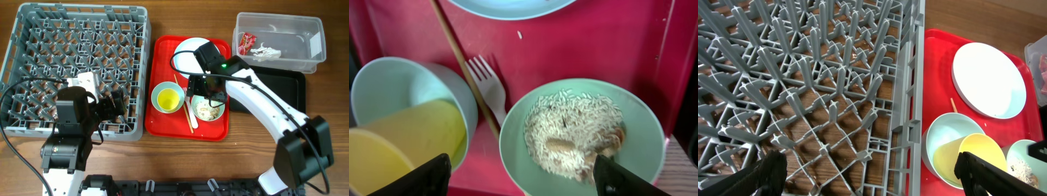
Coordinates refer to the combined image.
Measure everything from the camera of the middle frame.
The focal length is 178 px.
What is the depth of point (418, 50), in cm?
18.6
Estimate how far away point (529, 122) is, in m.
0.179
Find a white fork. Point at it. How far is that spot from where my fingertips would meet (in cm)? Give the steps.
Where the fingertips would meet: at (521, 162), depth: about 9.5 cm
White fork: at (491, 93), depth: about 17.8 cm
Ahead = object depth - fingertip depth = 17.8 - 9.5 = 8.3 cm
Right of the fingertips: about -3.0 cm
Down from the fingertips: about -3.9 cm
Total distance = sqrt(ahead^2 + right^2 + down^2) = sqrt(8.3^2 + (-3.0)^2 + (-3.9)^2) = 9.6 cm
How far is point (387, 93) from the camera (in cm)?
17.8
